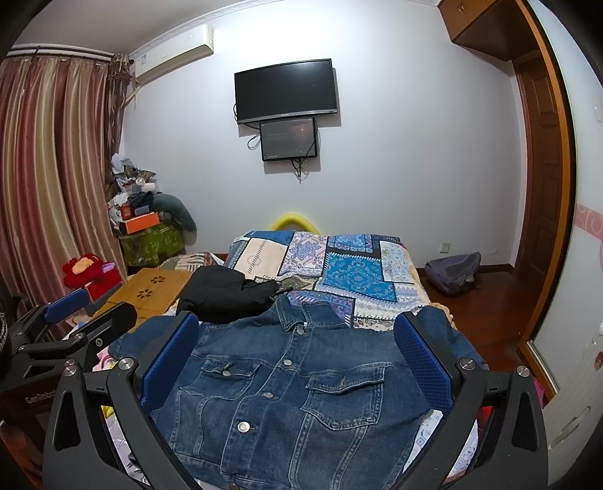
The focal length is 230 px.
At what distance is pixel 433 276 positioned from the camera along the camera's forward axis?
1.461 meters

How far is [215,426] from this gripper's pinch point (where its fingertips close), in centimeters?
25.8

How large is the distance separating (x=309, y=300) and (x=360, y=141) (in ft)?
4.266

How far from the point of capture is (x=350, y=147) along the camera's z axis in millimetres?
1498

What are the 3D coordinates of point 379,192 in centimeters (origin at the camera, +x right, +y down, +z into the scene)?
(61.8, -41.4, 158.0)

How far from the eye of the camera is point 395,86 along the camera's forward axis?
1264 millimetres

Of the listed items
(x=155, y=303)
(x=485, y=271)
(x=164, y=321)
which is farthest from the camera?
(x=485, y=271)

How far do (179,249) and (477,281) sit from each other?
2.581m

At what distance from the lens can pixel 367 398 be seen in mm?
282

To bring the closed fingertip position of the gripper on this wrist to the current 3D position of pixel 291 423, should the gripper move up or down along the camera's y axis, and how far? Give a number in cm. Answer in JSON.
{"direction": "down", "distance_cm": 18.6}

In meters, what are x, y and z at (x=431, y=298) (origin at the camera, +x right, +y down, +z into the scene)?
(0.971, 0.349, 1.420)

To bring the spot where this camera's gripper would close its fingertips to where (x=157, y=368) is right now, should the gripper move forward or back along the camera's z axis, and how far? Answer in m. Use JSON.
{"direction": "back", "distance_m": 0.061}

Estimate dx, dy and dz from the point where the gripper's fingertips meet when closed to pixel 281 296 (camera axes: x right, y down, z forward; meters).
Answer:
(-0.035, 0.082, 0.451)

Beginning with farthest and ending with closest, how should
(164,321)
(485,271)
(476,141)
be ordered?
(485,271) > (476,141) > (164,321)

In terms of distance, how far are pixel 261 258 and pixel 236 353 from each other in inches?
19.48

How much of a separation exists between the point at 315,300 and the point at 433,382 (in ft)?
1.856

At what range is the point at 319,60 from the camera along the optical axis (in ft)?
4.019

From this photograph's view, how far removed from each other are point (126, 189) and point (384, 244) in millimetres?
2067

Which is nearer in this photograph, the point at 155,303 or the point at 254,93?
the point at 155,303

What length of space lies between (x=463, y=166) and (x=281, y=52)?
5.408 ft

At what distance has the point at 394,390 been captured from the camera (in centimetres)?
27.7

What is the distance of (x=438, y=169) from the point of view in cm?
143.0

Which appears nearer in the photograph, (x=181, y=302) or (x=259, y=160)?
(x=181, y=302)

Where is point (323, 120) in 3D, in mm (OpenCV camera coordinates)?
(206, -908, 1455)

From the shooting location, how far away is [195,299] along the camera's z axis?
578 mm

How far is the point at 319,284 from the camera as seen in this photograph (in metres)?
0.703

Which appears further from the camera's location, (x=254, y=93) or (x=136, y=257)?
(x=136, y=257)
